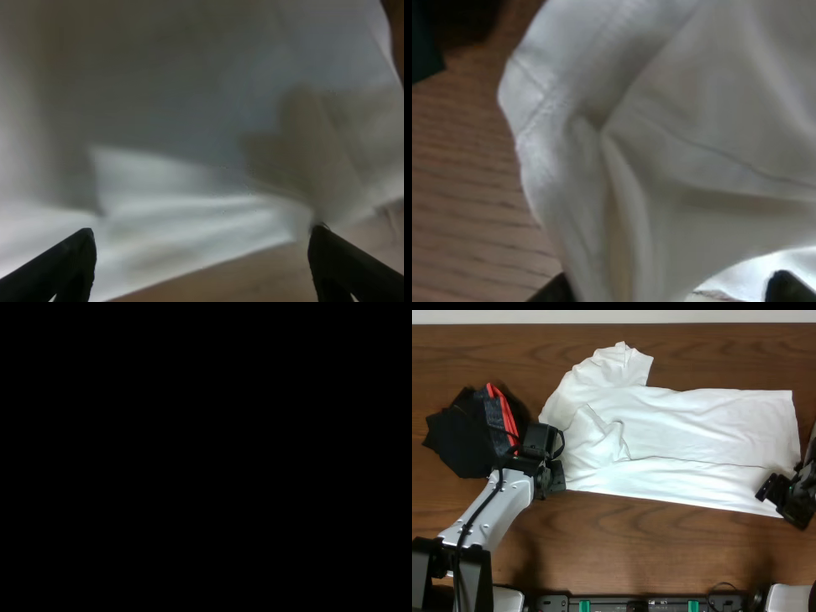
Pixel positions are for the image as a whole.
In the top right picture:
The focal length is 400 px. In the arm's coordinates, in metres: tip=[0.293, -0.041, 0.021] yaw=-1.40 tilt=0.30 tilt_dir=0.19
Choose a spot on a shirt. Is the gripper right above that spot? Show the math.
Shirt: at (616, 261)
Spot straight below the gripper: (671, 255)
Gap right in the picture ≈ -0.015 m
Gap up in the picture ≈ 0.000 m
Picture right, in the arm's axes = (cos(yaw), sin(yaw)) = (cos(-1.40), sin(-1.40)) = (0.170, -0.985)
Picture up, in the arm's axes = (-sin(yaw), cos(yaw)) = (0.985, 0.170)
Move = gap right × picture right + gap up × picture up = -0.015 × (0.170, -0.985) + 0.000 × (0.985, 0.170) = (-0.003, 0.015) m
New position = tip + move = (0.293, -0.041) + (-0.003, 0.015) = (0.290, -0.026) m
Length of the move = √((-0.003)² + 0.015²) = 0.015 m
Lined up (within 0.02 m)? 0.015 < 0.02, so yes
